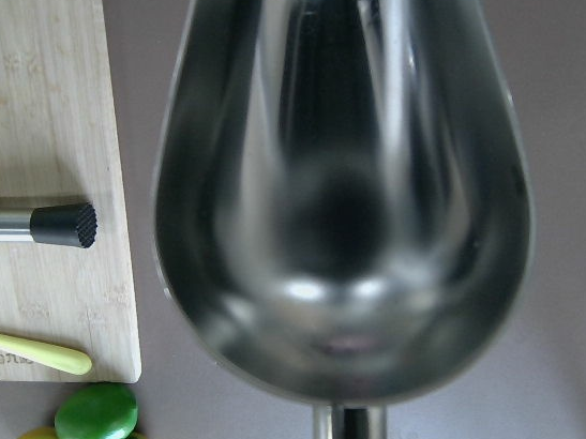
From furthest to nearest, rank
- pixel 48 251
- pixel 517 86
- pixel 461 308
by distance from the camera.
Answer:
pixel 48 251, pixel 517 86, pixel 461 308

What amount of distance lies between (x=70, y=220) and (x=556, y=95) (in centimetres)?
35.0

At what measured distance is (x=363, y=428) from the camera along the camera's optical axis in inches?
4.69

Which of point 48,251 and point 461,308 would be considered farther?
point 48,251

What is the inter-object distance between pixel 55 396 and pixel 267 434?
19.2 cm

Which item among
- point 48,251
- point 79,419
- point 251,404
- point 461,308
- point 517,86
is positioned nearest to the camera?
point 461,308

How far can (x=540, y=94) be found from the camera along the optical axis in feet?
1.146

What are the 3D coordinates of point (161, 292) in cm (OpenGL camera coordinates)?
(-10.7, -6.0, -40.6)

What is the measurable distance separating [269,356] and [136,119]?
0.249 meters

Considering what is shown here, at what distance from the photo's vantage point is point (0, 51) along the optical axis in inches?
12.77

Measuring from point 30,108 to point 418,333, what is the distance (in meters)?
0.301

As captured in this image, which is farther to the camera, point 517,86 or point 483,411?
point 483,411

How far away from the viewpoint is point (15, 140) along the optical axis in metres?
0.344

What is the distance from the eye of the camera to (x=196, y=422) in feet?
1.491

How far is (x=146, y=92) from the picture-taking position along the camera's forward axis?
0.348 meters

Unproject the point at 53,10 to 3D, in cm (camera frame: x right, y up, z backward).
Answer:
(-15.1, 13.2, -31.4)

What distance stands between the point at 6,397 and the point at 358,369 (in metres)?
0.410

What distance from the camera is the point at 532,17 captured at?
33.1cm

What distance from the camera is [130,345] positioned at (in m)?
0.405

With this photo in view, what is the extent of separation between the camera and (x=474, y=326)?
0.174 m

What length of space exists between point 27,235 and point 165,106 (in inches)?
5.07

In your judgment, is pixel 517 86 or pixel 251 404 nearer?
pixel 517 86

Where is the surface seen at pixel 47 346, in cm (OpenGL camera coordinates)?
(-19.6, -10.1, -39.8)
